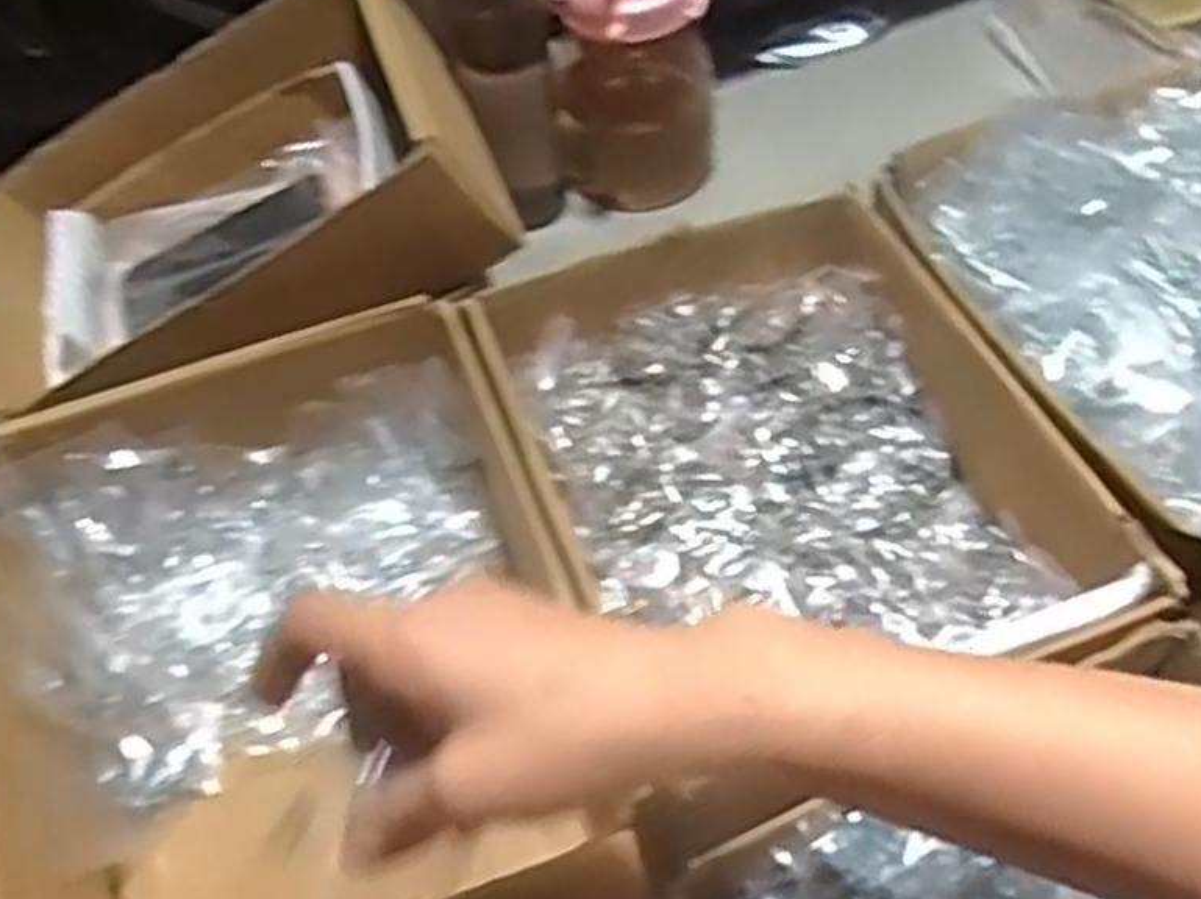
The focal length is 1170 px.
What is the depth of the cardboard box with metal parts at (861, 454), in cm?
61.6
